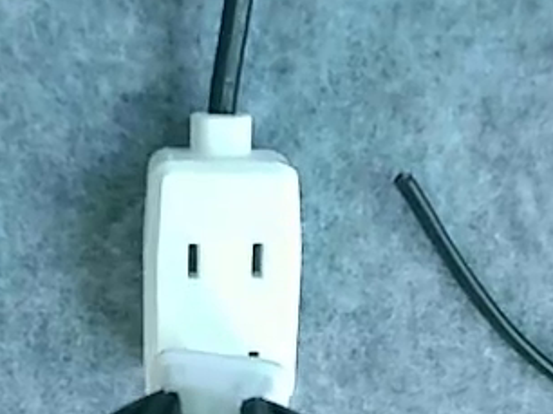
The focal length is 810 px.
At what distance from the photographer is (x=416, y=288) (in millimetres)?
160

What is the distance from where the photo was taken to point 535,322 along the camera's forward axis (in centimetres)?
16.5

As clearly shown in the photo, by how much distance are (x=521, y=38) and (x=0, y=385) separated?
116mm

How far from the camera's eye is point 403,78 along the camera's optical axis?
14.9 cm

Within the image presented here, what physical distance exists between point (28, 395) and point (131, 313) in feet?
0.085

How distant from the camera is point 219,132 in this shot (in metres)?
0.137

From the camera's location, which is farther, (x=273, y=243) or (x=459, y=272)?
(x=459, y=272)

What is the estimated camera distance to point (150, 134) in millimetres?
146

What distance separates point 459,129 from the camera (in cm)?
15.3

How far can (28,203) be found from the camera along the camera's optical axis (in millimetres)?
146

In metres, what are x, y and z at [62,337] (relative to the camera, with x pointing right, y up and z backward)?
(-0.041, -0.025, -0.153)

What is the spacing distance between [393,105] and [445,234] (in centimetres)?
2.7

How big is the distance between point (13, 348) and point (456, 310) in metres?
0.086

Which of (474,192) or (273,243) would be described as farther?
(474,192)

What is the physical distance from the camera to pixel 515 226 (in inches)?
6.27

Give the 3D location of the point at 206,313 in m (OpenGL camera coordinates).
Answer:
(-0.012, -0.018, -0.137)
